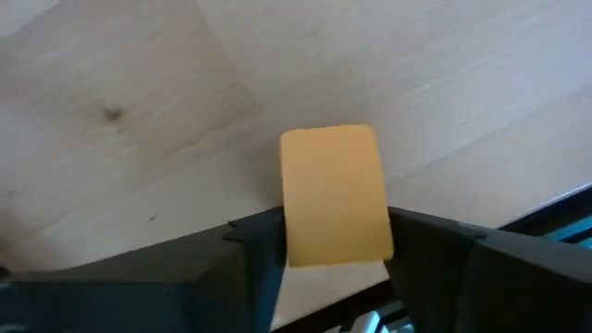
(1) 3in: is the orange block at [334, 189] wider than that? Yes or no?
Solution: no
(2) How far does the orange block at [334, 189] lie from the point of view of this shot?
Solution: 89mm
